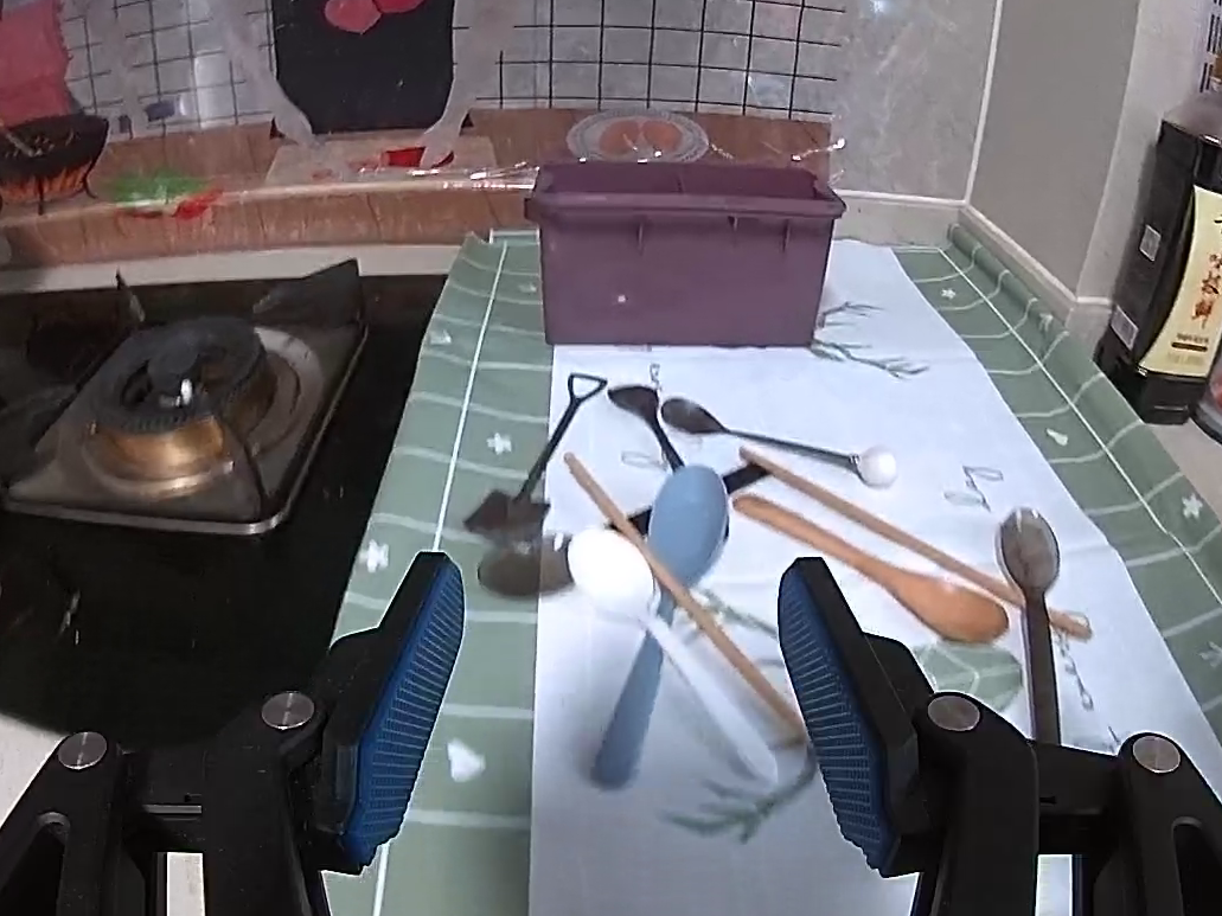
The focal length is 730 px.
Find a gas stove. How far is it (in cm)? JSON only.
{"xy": [70, 507], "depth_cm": 31.1}
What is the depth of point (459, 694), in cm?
25.9
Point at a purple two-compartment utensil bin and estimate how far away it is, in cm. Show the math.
Position in the image: (650, 251)
Edge pixels: (540, 252), (827, 254)
Span in the image = √((827 − 540)² + (254 − 252)²) = 287 px
True span ≈ 18.3 cm
Depth = focal length × true span ÷ span in the image = 730 × 18.3 ÷ 287 = 46.5 cm
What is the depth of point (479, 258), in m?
0.579
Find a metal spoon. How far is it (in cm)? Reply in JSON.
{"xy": [1025, 539], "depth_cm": 31.5}
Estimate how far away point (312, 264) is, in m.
0.584
